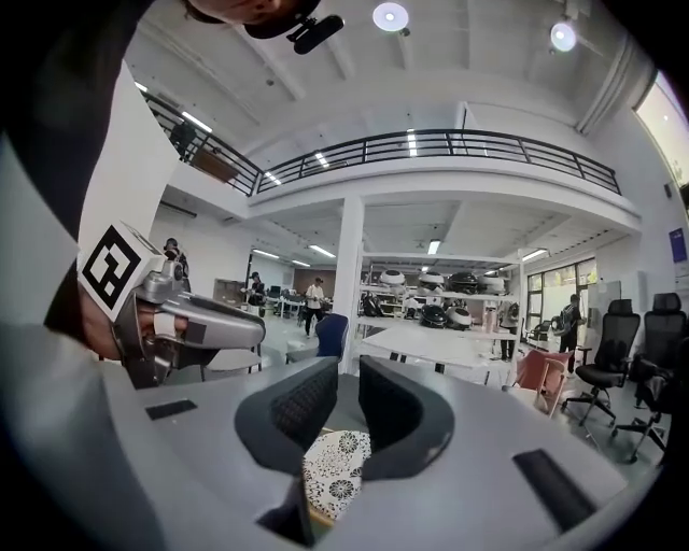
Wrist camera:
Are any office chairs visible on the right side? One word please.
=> Yes
Pixel (346, 277) is how far from the camera in m? Return JSON.
=> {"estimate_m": 1.83}
Find the distance between the white table near (431, 345) and the camera. Answer in m. Return JSON.
=> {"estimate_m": 0.97}
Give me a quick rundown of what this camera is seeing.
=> It's a fisheye view of a big, bright indoor workspace with white walls and a railed upper level. The gripper's dark jaws are at the bottom, with a patterned item between or just behind them, and a second device with a marker cube is on the left. Further back there are shelves, tables, chairs and several people.
What's the camera's distance to pixel (361, 250) in m? Return JSON.
=> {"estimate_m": 1.89}
If I'm looking through this camera, how far away is pixel (473, 280) in m? Return JSON.
=> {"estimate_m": 1.43}
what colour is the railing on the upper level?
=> Black
